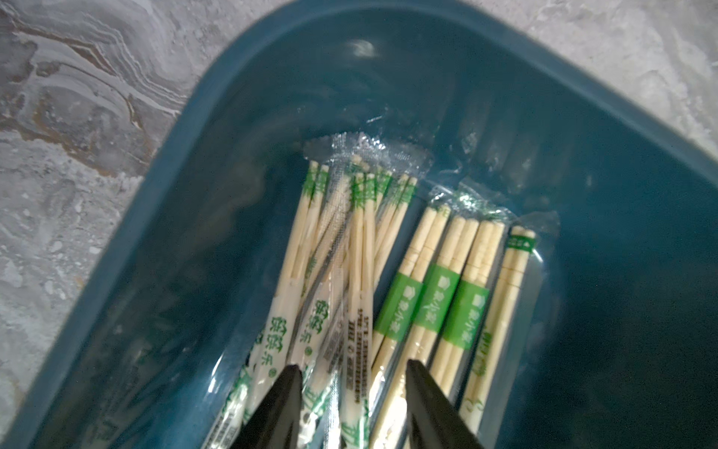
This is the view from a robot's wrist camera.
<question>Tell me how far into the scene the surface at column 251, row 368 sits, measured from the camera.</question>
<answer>0.107m.</answer>
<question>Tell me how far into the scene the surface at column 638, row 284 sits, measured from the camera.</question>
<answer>0.090m.</answer>
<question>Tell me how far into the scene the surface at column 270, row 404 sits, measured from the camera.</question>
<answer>0.071m.</answer>
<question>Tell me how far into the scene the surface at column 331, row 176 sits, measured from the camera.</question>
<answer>0.110m.</answer>
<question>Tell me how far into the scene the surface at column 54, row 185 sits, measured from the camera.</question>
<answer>0.109m.</answer>
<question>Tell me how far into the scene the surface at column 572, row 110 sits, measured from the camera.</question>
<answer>0.063m.</answer>
